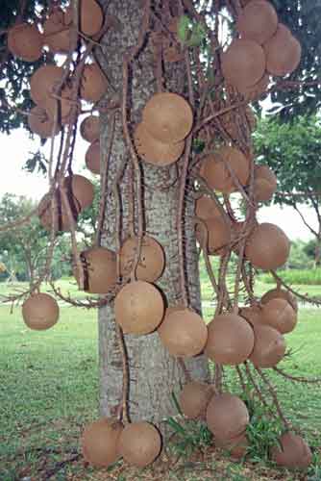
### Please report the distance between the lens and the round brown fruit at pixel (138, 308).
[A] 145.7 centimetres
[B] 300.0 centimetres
B

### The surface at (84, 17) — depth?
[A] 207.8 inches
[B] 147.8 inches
B

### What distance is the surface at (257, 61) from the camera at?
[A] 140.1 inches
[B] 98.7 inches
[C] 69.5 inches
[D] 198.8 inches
A

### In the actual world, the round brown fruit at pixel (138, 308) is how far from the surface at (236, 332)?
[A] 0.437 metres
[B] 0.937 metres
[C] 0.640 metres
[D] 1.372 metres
A

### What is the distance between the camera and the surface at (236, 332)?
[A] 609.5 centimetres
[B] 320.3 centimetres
B

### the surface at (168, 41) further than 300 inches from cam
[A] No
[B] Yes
A

